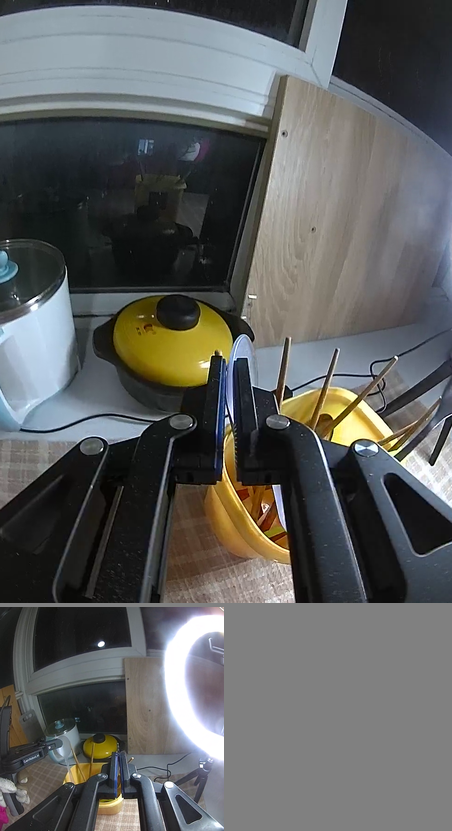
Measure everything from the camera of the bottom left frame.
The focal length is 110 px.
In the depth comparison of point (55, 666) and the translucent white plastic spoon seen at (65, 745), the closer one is the translucent white plastic spoon seen at (65, 745).
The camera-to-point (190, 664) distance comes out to 29.3 cm.
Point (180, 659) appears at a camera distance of 12.8 cm.
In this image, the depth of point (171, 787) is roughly 5.5 cm.
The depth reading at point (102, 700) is 53.5 cm.
